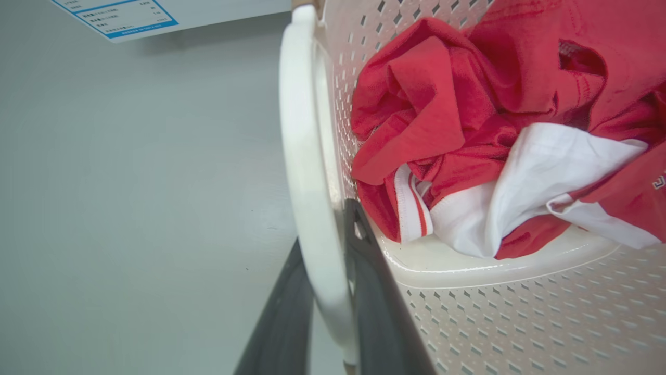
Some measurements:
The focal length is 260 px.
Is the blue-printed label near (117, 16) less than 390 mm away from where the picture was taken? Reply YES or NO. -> YES
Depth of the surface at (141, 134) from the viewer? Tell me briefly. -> 243 mm.
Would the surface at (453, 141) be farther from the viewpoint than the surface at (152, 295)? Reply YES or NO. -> NO
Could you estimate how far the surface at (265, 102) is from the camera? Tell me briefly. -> Roughly 244 mm from the viewpoint.
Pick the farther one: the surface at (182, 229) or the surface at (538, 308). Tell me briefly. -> The surface at (182, 229) is further away.
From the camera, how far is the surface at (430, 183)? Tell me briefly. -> About 172 mm from the camera.
